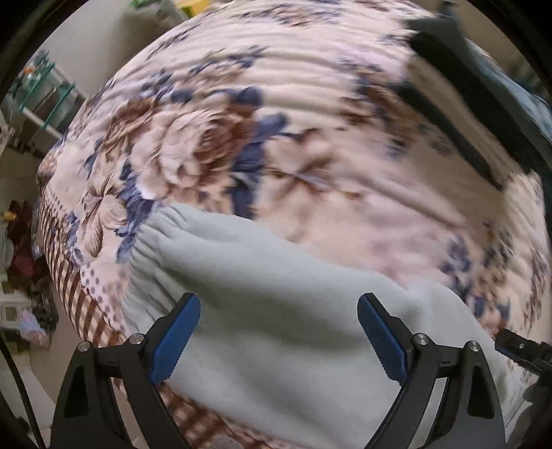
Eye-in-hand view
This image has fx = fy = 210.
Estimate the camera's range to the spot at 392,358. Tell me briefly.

Approximately 6.8 cm.

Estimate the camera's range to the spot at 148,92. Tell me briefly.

Approximately 28.2 cm.

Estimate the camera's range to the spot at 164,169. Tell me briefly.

Approximately 25.3 cm.

